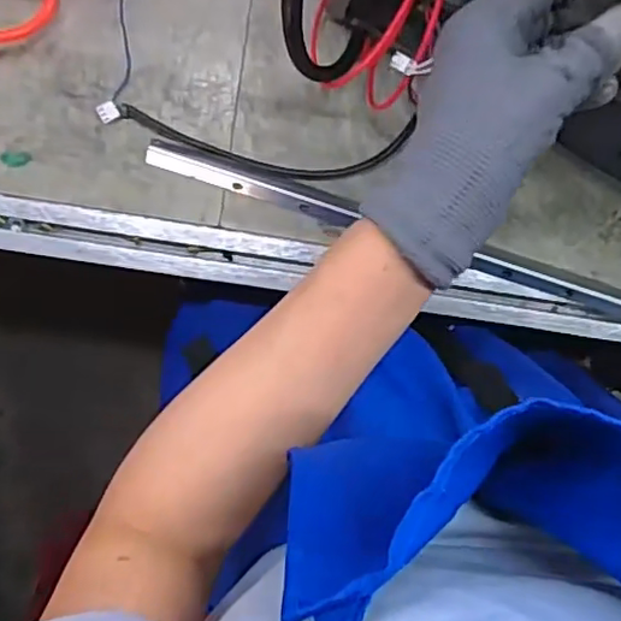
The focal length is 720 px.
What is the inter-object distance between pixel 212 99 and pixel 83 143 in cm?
10.1

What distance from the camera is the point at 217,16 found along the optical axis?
20.74 inches

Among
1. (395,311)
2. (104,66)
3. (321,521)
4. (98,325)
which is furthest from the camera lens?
(98,325)

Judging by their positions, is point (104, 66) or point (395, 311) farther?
point (104, 66)

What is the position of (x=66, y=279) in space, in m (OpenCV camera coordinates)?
(-0.434, -0.055, 1.266)

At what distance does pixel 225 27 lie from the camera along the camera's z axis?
528 millimetres

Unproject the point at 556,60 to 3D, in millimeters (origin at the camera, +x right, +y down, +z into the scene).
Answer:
(96, -98, 284)

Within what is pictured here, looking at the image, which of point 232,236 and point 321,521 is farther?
point 232,236

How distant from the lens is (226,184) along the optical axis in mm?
537

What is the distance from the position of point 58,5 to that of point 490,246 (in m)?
0.366

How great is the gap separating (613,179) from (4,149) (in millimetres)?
460

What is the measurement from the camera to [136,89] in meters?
0.523

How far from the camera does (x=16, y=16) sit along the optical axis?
20.24 inches

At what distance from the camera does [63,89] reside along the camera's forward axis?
0.517m

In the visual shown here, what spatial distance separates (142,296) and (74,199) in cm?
77.3

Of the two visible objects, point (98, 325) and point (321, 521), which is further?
point (98, 325)

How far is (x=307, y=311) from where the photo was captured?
1.034ft

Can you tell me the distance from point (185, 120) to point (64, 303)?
832 mm

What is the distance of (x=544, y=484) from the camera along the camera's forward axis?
0.294 metres

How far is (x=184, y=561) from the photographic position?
0.314 m

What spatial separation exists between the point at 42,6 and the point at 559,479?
1.522ft

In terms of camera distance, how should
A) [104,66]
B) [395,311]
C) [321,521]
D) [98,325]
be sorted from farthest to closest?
[98,325]
[104,66]
[395,311]
[321,521]

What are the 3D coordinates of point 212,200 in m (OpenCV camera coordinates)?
(-0.075, -0.083, 0.542)
